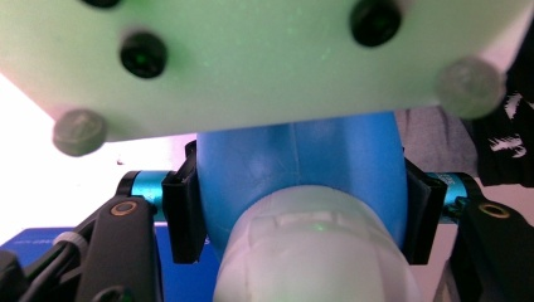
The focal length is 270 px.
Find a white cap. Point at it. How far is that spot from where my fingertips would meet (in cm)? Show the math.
Where the fingertips would meet: at (290, 169), depth ≈ 11.4 cm
White cap: at (309, 251), depth ≈ 5.3 cm
Ahead = object depth - fingertip depth = 5.3 - 11.4 = -6.1 cm
Right of the fingertips ≈ -0.1 cm
Down from the fingertips ≈ 1.2 cm
Total distance = √(ahead² + right² + down²) = √((-6.1)² + (-0.1)² + 1.2²) = 6.2 cm
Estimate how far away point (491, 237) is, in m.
0.062
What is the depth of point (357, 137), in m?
0.075
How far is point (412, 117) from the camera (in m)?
0.386
